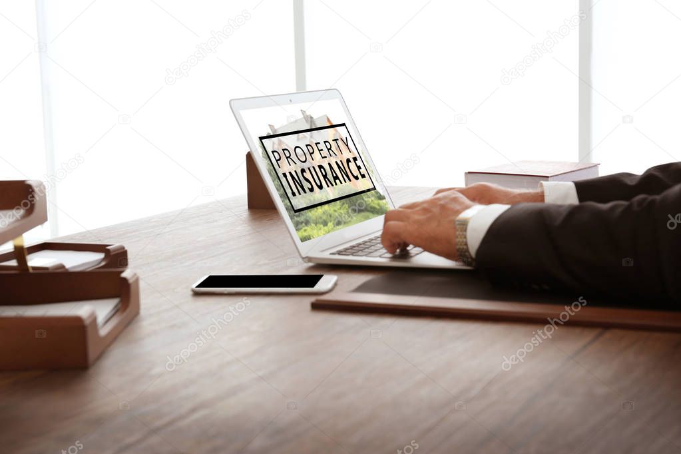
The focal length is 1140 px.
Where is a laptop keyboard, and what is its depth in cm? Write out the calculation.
Pixel: (377, 249)
Edges: (331, 252), (422, 251)
Size in the image = √((422 - 331)² + (252 - 251)²) = 91 px
Physical size ≈ 10.5 cm
Distance from the camera = focal length × physical size / size in the image = 1140 × 10.5 / 91 = 131.5 cm
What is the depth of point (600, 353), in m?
0.969
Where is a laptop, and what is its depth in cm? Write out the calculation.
Pixel: (323, 180)
Edges: (260, 98), (391, 265)
Size in the image = √((391 - 260)² + (265 - 98)²) = 212 px
Physical size ≈ 25.7 cm
Distance from the camera = focal length × physical size / size in the image = 1140 × 25.7 / 212 = 138.2 cm
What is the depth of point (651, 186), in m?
1.372
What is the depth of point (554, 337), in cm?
100.6
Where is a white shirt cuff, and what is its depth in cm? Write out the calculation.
Pixel: (481, 224)
Edges: (468, 251), (496, 204)
Size in the image = √((496 - 468)² + (251 - 204)²) = 55 px
Physical size ≈ 5.6 cm
Distance from the camera = focal length × physical size / size in the image = 1140 × 5.6 / 55 = 116.1 cm
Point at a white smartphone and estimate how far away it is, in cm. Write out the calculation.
Pixel: (265, 283)
Edges: (191, 286), (337, 279)
Size in the image = √((337 - 191)² + (286 - 279)²) = 146 px
Physical size ≈ 15.3 cm
Distance from the camera = focal length × physical size / size in the image = 1140 × 15.3 / 146 = 119.5 cm
